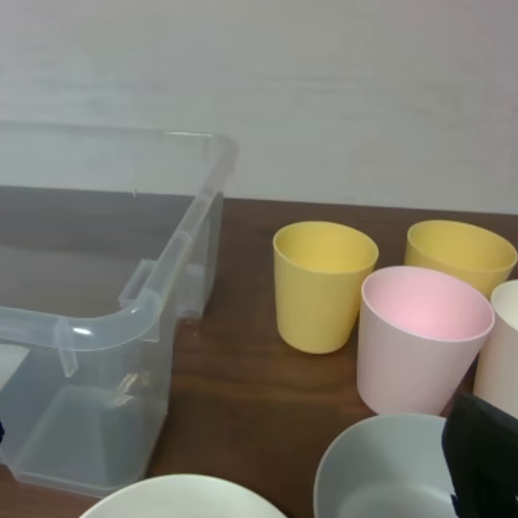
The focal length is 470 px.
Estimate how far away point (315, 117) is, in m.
0.531
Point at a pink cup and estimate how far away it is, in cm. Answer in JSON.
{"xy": [425, 314], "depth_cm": 32.2}
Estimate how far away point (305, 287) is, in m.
0.321
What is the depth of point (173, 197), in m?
0.415
